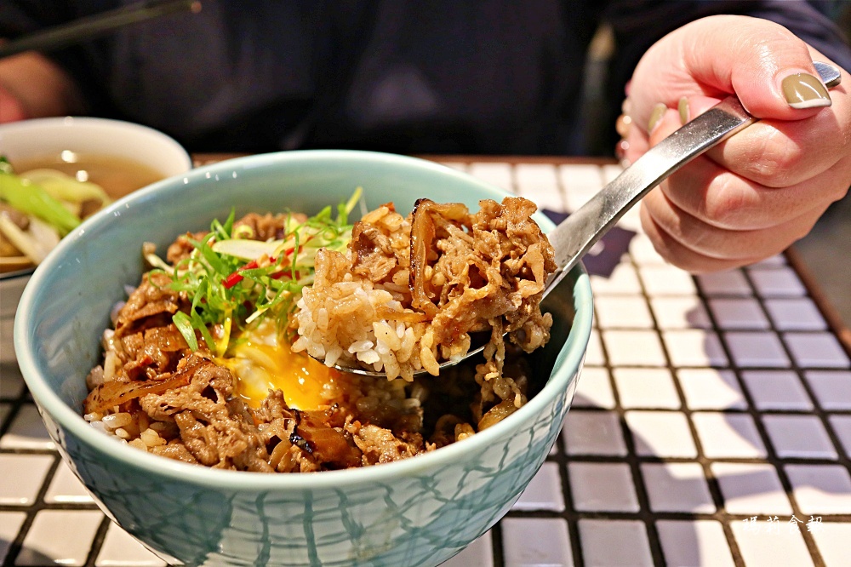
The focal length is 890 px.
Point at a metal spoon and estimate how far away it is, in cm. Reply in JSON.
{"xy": [637, 188], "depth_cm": 26.8}
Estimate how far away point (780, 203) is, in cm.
30.4
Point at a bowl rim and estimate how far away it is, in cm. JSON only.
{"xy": [321, 478], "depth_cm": 20.0}
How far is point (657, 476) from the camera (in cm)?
29.1
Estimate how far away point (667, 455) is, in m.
0.30
